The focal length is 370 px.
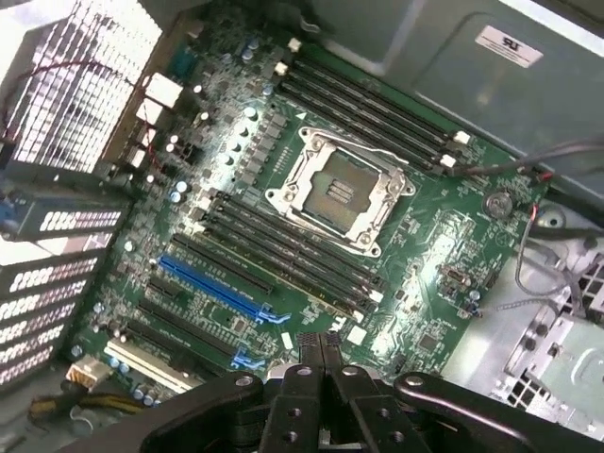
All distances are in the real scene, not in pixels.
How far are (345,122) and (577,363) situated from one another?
0.221 meters

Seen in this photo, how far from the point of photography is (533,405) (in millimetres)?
284

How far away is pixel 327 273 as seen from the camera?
299mm

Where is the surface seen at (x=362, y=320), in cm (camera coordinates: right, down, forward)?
(5.0, 7.2, 30.1)

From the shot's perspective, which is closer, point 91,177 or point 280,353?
point 91,177

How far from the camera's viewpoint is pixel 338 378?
0.345 feet

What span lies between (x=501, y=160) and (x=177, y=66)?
0.265 meters

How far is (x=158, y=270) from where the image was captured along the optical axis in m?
0.305

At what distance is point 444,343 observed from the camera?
0.985ft

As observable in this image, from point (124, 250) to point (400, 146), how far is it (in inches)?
9.44

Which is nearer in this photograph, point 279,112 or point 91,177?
point 91,177

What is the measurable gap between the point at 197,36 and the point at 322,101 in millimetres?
103

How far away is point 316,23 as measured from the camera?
268mm

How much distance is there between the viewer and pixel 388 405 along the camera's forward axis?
0.085 meters

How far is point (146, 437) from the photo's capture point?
0.074 m

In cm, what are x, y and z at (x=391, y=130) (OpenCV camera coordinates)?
(7.1, -7.9, 29.0)

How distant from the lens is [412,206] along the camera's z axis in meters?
0.296

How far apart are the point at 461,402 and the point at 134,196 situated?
28.5 cm

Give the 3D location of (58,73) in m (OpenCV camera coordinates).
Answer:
(-0.125, -0.081, 0.189)

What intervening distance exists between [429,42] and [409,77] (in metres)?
0.051

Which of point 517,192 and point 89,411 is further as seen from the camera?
point 517,192
